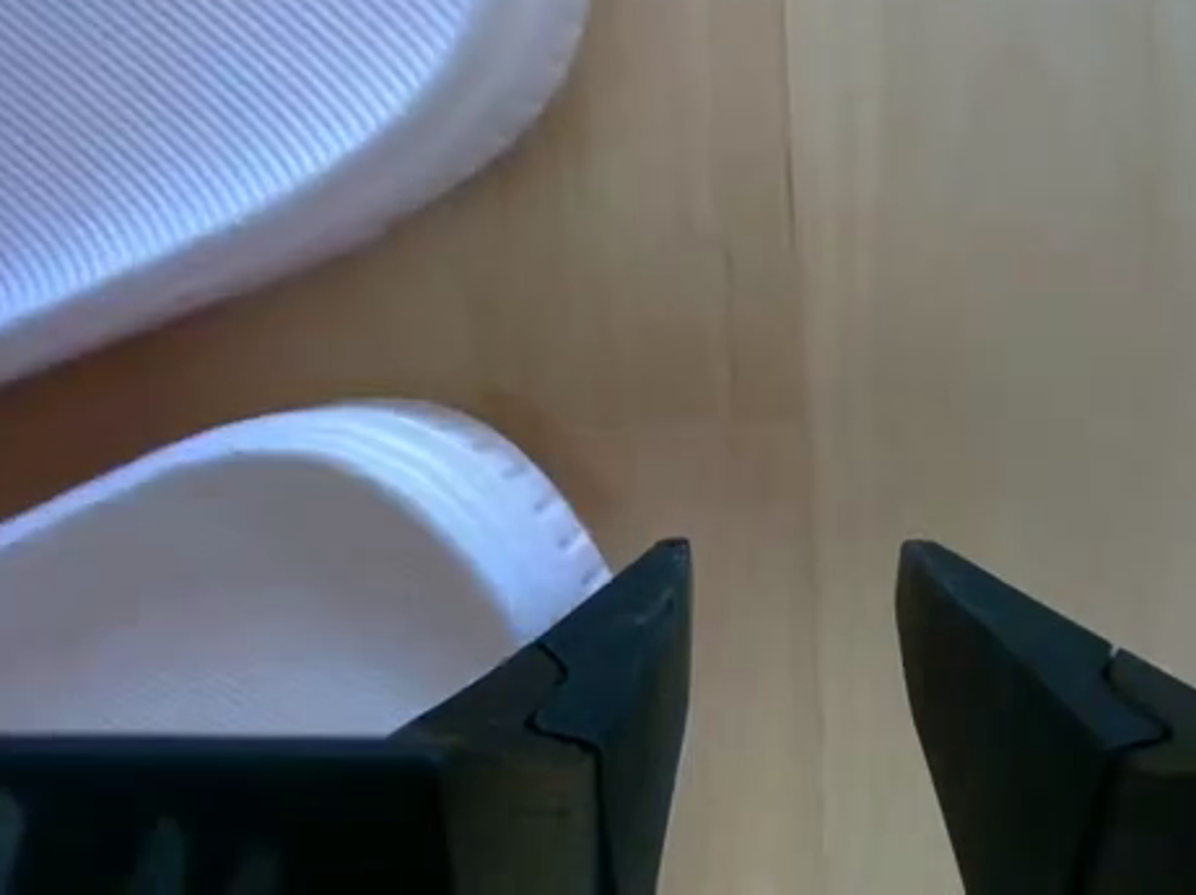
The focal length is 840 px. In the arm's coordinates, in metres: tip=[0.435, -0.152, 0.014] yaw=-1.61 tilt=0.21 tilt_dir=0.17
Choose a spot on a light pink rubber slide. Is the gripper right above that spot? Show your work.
Light pink rubber slide: at (224, 559)
Where the gripper would land: (796, 546)
Error right in the picture ≈ -0.083 m
Error up in the picture ≈ 0.001 m
Picture right, in the arm's axes = (cos(yaw), sin(yaw)) = (cos(-1.61), sin(-1.61)) = (-0.039, -0.999)
Picture up, in the arm's axes = (-sin(yaw), cos(yaw)) = (0.999, -0.039)
Move = error right × picture right + error up × picture up = -0.083 × (-0.039, -0.999) + 0.001 × (0.999, -0.039) = (0.004, 0.083) m
Goal = tip + move = (0.435, -0.152) + (0.004, 0.083) = (0.439, -0.069) m
Distance to move = √(0.004² + 0.083²) = 0.083 m
Lined up (within 0.02 m)? 0.083 ≥ 0.02, so no
